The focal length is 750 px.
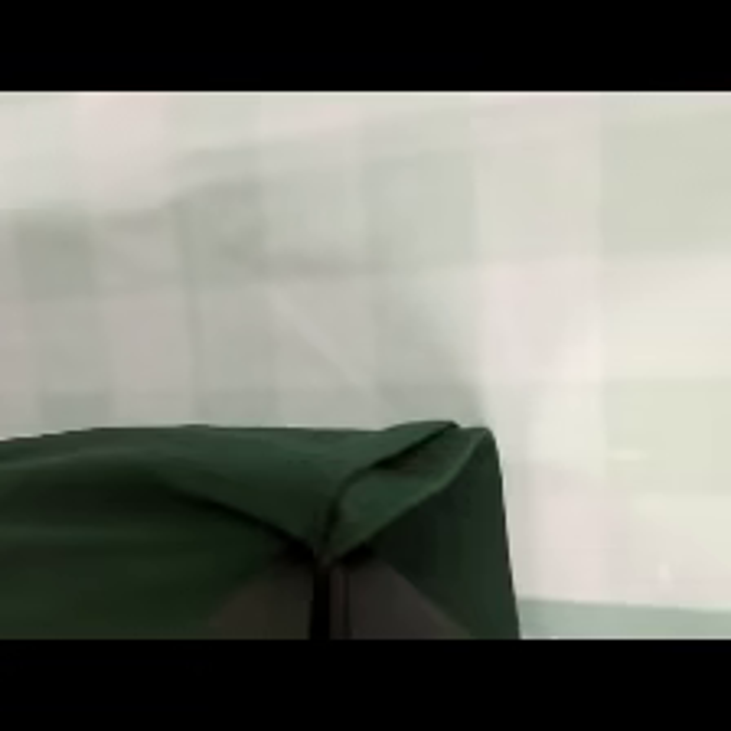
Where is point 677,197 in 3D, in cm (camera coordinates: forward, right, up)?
(24.6, 11.8, 6.8)

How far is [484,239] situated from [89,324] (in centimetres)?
17.5

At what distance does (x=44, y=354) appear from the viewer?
1.129 feet

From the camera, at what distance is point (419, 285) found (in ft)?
0.919

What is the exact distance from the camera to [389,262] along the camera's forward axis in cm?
28.2

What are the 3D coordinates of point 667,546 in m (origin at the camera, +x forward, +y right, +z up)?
(0.269, 0.125, -0.050)

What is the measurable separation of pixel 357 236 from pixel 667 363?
0.119 meters

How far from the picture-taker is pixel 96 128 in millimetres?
312

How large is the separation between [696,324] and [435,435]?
0.095 metres

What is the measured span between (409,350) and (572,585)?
0.108 m

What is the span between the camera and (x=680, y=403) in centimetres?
25.7

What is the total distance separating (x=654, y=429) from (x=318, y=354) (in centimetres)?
12.6

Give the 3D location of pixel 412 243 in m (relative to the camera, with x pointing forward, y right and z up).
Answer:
(0.278, 0.035, 0.061)

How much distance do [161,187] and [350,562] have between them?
201 millimetres

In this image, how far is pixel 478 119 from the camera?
262mm

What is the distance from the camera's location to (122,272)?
322 mm

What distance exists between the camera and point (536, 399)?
0.896 feet

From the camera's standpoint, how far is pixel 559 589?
28.5cm
